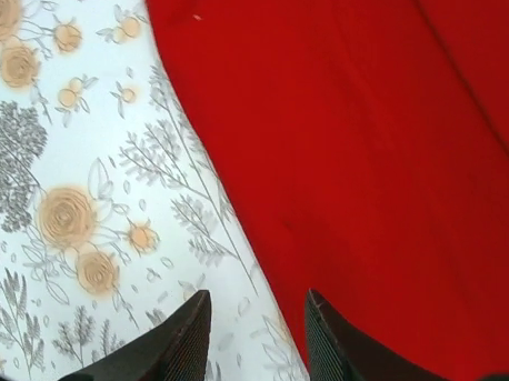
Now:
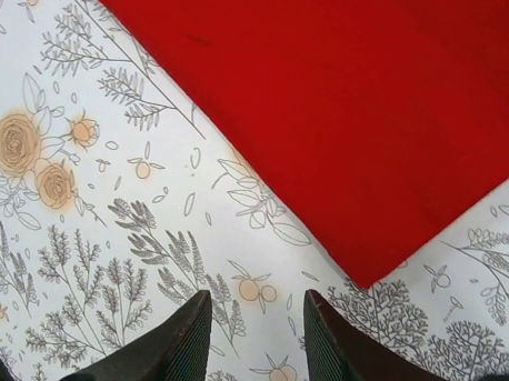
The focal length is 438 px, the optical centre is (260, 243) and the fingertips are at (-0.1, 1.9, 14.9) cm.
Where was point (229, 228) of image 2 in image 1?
[254, 374]
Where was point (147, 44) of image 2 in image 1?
[229, 193]
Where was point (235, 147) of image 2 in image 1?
[281, 312]
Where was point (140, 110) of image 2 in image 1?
[205, 245]
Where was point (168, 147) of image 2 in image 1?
[221, 287]
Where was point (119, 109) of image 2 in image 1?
[184, 234]
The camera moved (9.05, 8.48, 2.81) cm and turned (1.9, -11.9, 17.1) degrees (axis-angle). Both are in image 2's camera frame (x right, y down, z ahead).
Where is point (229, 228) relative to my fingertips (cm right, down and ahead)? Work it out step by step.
Same point in image 1: (254, 374)
Lens distortion: small
Corrected for the turn = (254, 374) rotated by (-1.9, 11.9, -17.1) degrees = (388, 376)
Shift in x = 388 - 229 = 159 px
Pixels from centre = 388 - 260 = 128 px
Depth = (focal length · move right - pixels from centre · move ahead) / shift = (438 · 9.05 - 128 · 2.81) / 159 = (3963.9 - 359.68) / 159 = 3604.22 / 159 = 22.7 cm
Right of the camera = (x - centre x) · depth / focal length = (229 - 260) · 22.7 / 438 = -1.6 cm
Down from the camera = (y - centre y) · depth / focal length = (228 - 243) · 22.7 / 438 = -0.8 cm
Offset = (right, down, depth) - fingertips = (-1.6, -0.8, 22.7) - (-0.1, 1.9, 14.9) = (-1.5, -2.7, 7.8) cm
Would the fingertips close on that exact spot? no
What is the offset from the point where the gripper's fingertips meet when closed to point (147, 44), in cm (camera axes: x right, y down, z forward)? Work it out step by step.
Same point in image 1: (229, 193)
Lens distortion: small
Corrected for the turn = (229, 193) rotated by (-1.9, 11.9, -17.1) degrees = (308, 205)
Shift in x = 308 - 147 = 161 px
Pixels from centre = 308 - 260 = 48 px
Depth = (focal length · move right - pixels from centre · move ahead) / shift = (438 · 9.05 - 48 · 2.81) / 161 = (3963.9 - 134.88) / 161 = 3829.02 / 161 = 23.8 cm
Right of the camera ≈ -6.2 cm
Down from the camera ≈ -10.9 cm
Offset = (right, down, depth) - fingertips = (-6.2, -10.9, 23.8) - (-0.1, 1.9, 14.9) = (-6.1, -12.8, 8.9) cm
Would the fingertips close on that exact spot? no
